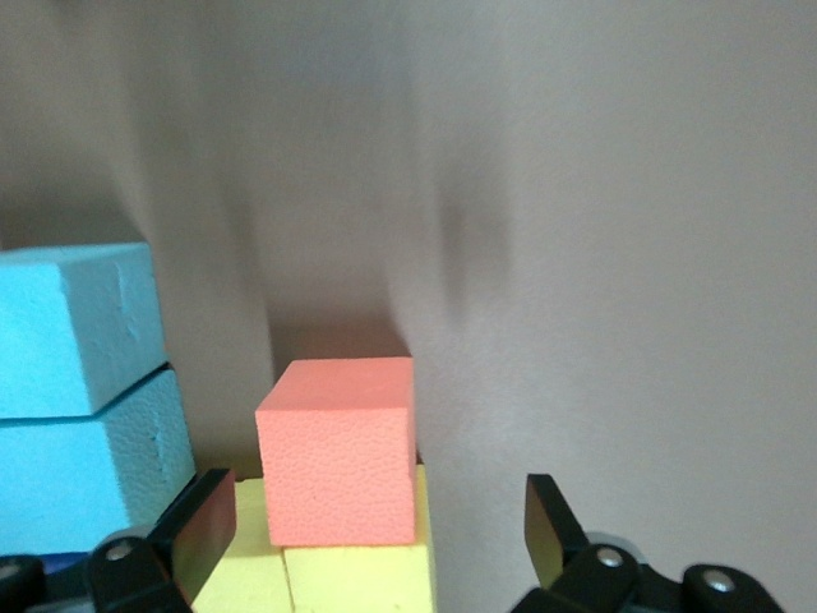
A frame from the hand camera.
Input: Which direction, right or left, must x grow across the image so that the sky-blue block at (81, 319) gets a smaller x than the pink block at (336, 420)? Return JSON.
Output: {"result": "right"}
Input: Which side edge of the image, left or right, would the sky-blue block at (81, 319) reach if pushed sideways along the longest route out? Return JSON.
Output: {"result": "right"}
